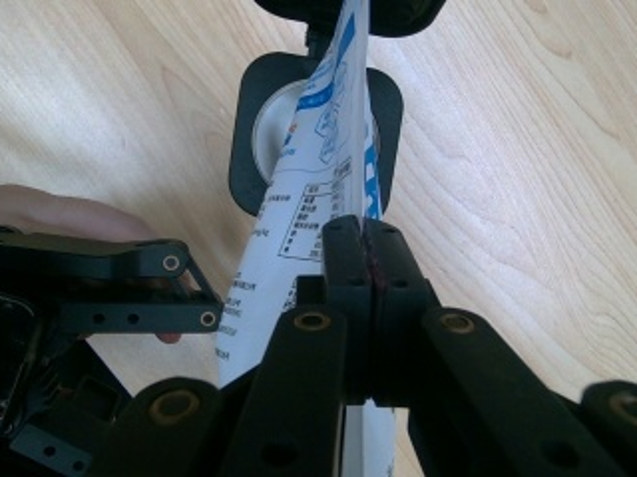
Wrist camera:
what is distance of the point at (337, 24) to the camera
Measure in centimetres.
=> 16.4 cm
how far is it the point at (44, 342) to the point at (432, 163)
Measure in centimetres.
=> 23.2 cm
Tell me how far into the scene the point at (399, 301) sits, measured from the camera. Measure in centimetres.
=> 7.9 cm
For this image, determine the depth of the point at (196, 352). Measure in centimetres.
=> 27.8 cm
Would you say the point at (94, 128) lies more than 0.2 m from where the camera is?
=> yes
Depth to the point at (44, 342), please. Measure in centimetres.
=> 13.3 cm
